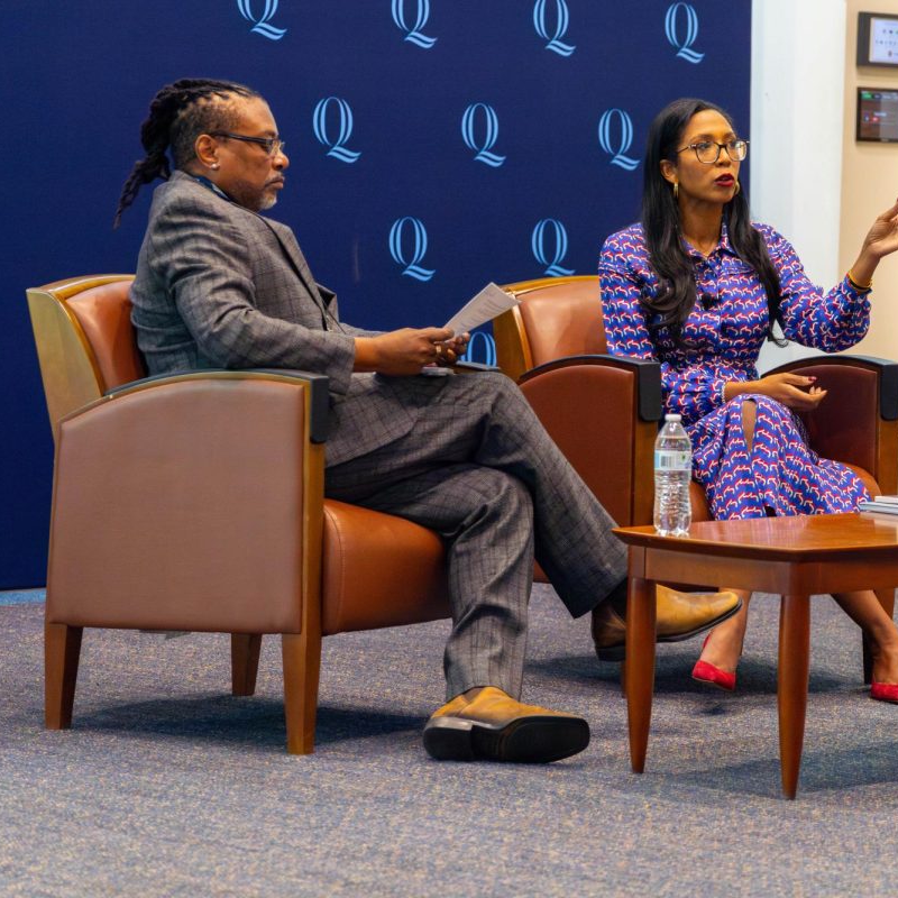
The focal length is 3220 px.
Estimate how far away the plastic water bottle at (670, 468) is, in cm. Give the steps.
Edge pixels: (673, 414), (673, 536)
Actual span ≈ 20.9 cm
Apparent span = 536 - 414 = 122 px
Distance = focal length · actual span / apparent span = 3220 · 20.9 / 122 = 551.6 cm
